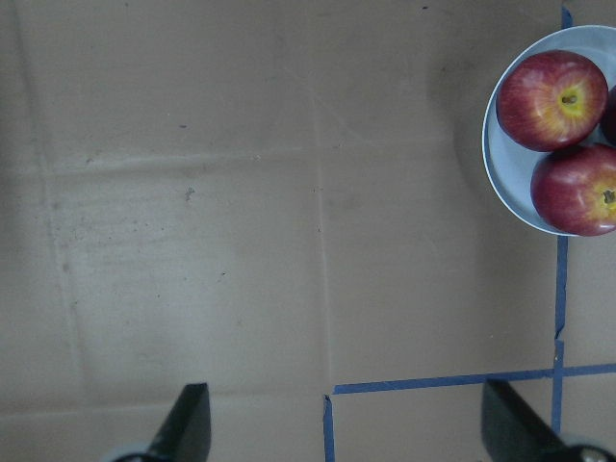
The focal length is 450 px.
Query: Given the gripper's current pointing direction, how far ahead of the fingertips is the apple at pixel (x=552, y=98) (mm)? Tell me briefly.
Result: Around 196 millimetres to go.
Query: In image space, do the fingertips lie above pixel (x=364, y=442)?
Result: Yes.
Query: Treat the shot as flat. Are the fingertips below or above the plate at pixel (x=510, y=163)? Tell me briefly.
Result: In the shot, the fingertips are below the plate at pixel (x=510, y=163).
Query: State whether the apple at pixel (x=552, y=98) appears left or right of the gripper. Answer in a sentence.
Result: I'm going with right.
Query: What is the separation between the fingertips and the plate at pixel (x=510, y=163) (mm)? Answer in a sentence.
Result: The gap is 324 millimetres.
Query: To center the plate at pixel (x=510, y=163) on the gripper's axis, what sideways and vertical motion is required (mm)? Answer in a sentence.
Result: It's 169 millimetres right and 95 millimetres up in the gripper's frame.
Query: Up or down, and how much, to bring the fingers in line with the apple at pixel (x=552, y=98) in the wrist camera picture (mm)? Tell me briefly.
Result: About 140 millimetres up.
